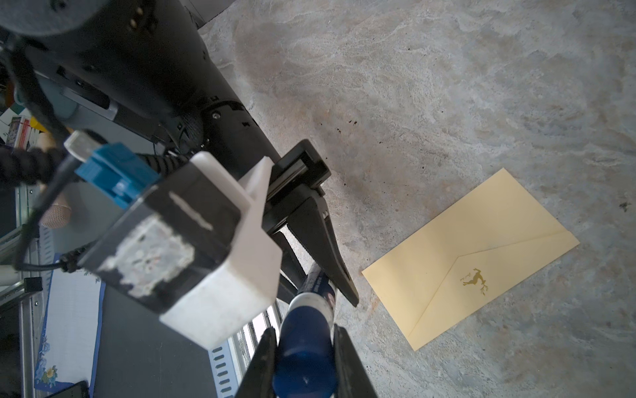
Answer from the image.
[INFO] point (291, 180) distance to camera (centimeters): 13.9
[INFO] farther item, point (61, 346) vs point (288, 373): point (61, 346)
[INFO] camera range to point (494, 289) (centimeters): 27.0
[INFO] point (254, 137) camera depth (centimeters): 15.1
